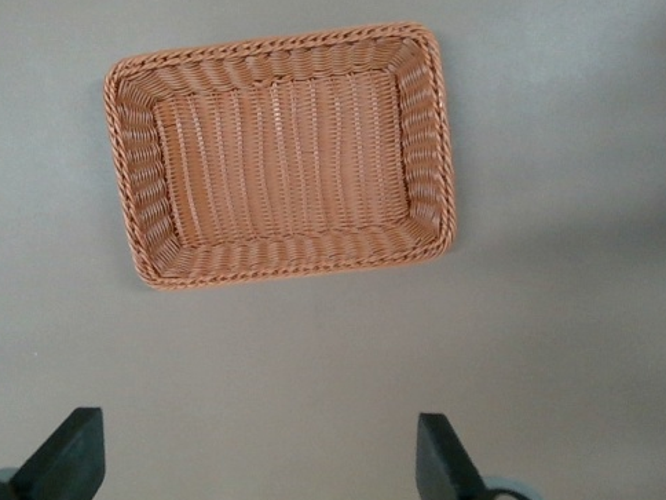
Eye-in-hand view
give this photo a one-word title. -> emptiness
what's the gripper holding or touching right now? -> it isn't holding or touching anything.
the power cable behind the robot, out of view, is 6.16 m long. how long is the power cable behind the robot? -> it's 6.16 m long.
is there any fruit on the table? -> no, there's no fruit in view.
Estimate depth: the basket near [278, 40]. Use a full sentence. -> In this image, the depth of the basket near [278, 40] is roughly 0.529 meters.
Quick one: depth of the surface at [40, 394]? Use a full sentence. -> Relative to the camera, the surface at [40, 394] sits at a depth of 0.641 meters.
